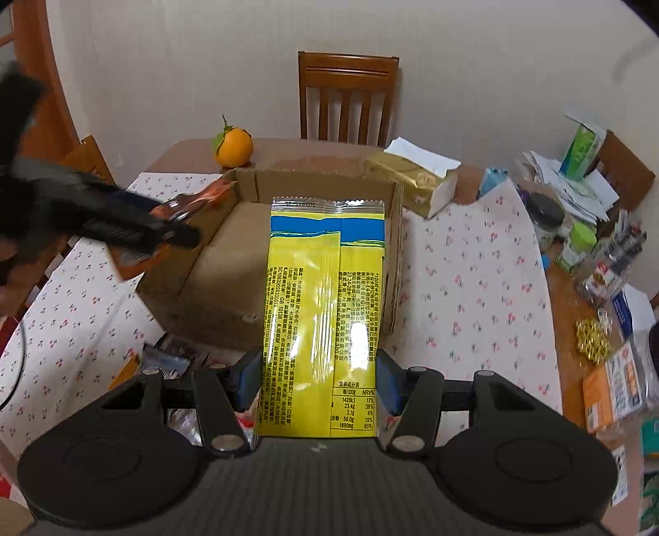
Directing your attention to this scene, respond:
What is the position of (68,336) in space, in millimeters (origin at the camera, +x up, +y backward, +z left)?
(-74, -315, 351)

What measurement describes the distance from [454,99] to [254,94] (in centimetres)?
84.7

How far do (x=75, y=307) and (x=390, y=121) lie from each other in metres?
1.24

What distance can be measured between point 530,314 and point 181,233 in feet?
1.34

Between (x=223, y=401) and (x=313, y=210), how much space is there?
0.359 ft

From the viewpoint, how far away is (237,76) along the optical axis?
1.08 m

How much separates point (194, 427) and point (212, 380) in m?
0.21

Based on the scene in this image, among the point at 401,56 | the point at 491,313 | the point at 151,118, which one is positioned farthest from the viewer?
the point at 151,118

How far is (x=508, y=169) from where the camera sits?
3.715 feet

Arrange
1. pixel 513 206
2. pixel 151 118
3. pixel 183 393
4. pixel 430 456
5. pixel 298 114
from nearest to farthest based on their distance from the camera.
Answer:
pixel 430 456
pixel 183 393
pixel 513 206
pixel 298 114
pixel 151 118

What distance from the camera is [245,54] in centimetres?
99.4

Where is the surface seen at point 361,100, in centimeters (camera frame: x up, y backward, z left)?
(71.6, -104.9, -16.0)

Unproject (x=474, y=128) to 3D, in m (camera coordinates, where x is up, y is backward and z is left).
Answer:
(0.643, -1.048, -0.642)

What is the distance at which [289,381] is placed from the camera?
0.423 feet

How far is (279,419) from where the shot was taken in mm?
123

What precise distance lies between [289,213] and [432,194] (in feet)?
1.10

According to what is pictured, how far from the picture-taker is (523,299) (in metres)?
0.35

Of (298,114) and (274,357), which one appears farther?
(298,114)

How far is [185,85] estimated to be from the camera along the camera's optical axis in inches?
44.54

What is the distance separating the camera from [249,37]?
3.061 feet

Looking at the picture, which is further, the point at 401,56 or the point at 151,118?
the point at 151,118

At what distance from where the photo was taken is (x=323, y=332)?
13.6 cm

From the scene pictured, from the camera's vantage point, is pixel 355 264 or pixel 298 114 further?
pixel 298 114
